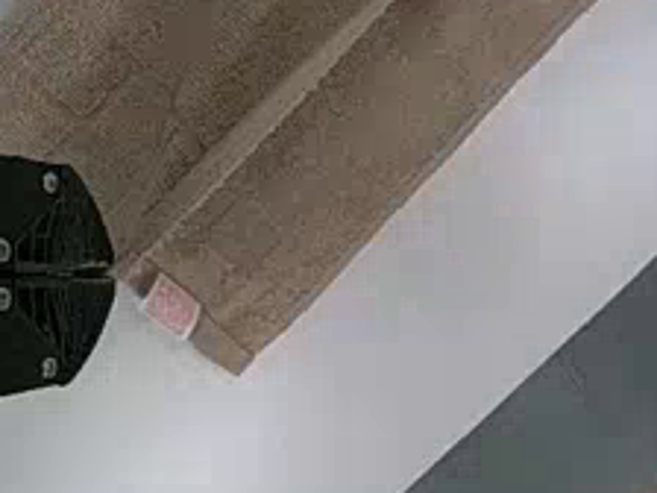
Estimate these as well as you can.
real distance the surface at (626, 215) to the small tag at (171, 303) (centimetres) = 28.3
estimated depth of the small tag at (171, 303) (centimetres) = 30.9
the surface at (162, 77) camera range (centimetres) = 28.7
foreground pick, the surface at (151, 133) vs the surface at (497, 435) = surface at (151, 133)
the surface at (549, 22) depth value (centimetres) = 34.4
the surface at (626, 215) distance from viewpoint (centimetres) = 40.1
